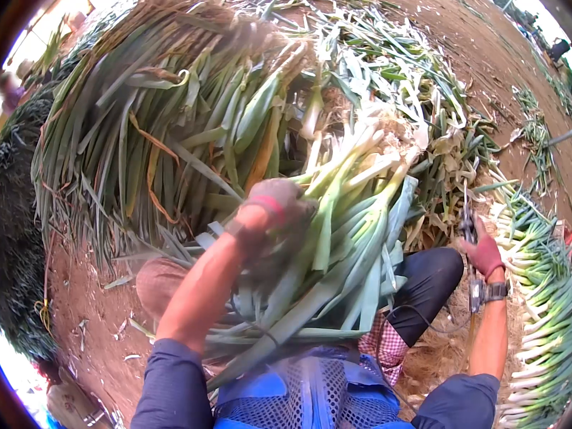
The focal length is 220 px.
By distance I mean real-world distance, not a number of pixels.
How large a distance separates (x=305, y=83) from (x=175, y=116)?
418mm

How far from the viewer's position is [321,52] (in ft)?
2.645

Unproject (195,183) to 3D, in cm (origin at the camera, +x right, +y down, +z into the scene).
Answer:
(-21.6, -7.3, 48.8)

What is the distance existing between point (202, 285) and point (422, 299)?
0.408m

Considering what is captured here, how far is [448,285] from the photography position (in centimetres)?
34.9

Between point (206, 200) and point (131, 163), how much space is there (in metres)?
0.208

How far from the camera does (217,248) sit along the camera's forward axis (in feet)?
0.964

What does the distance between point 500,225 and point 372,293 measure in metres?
0.780

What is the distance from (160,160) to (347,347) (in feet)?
1.846

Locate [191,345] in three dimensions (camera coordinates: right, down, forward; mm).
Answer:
(-129, 172, 232)

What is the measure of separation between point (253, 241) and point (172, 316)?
159 mm

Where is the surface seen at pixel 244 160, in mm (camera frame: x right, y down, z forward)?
(-104, -134, 528)

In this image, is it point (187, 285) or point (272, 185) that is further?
point (272, 185)

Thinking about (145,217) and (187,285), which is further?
(145,217)

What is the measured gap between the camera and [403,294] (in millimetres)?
396

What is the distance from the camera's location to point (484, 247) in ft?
1.012

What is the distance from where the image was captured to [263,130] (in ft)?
1.727

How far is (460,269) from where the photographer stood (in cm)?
35.6

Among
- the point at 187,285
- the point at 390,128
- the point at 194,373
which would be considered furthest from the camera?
the point at 390,128

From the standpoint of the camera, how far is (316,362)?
23.1cm

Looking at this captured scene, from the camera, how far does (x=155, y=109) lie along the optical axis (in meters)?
0.430

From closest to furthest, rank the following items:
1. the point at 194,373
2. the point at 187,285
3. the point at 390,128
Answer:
the point at 194,373
the point at 187,285
the point at 390,128
